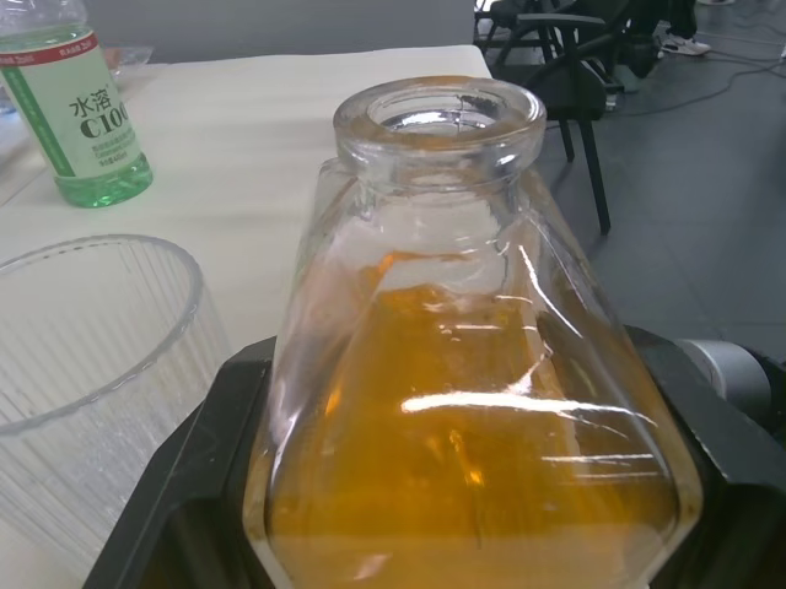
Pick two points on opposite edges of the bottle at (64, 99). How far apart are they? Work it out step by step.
True size ~ 5.8 cm
Edge pixels: (24, 116), (112, 80)
Size in pixels = sqrt((112 - 24)**2 + (116 - 80)**2) = 95 px
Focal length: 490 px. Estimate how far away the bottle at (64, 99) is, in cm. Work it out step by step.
Distance = focal length * true size / size in pixels = 490 * 5.8 / 95 = 29.9 cm
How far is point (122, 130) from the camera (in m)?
0.33
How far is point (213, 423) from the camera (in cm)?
6.3
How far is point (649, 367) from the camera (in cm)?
6.7
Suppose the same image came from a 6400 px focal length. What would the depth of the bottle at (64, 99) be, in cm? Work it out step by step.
Distance = focal length * true size / size in pixels = 6400 * 5.8 / 95 = 390.7 cm
